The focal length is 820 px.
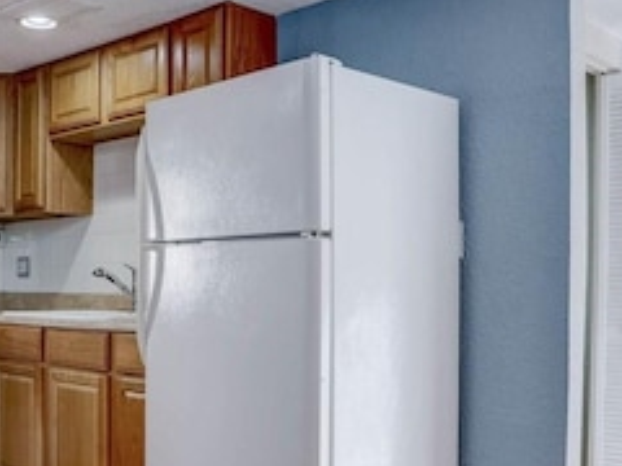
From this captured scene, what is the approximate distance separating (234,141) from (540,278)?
109 centimetres

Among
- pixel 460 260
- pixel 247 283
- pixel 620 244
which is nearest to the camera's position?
pixel 247 283

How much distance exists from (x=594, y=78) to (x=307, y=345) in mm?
2355

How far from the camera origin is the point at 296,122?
8.11 feet

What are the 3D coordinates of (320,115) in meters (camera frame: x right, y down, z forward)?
(0.01, -0.33, 2.44)

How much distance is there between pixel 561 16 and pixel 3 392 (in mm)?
2738

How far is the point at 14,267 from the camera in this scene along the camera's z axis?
460cm

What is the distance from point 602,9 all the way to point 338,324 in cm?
207

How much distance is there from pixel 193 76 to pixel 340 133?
1142mm

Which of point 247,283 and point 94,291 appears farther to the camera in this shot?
point 94,291

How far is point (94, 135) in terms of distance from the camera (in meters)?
4.06

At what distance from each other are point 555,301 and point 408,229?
1.71ft

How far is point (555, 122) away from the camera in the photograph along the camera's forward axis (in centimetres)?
286

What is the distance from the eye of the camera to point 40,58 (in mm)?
4013

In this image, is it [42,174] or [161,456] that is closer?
[161,456]

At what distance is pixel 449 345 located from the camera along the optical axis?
116 inches

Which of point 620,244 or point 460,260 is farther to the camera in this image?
point 620,244

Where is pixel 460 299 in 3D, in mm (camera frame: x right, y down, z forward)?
(489, 237, 3023)

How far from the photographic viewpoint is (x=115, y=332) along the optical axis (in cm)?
317

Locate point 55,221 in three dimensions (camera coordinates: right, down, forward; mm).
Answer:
(-1428, -70, 4435)

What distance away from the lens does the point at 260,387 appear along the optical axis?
98.6 inches

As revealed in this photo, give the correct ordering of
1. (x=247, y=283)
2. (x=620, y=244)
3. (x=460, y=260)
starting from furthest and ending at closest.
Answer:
(x=620, y=244) > (x=460, y=260) > (x=247, y=283)

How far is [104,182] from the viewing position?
168 inches
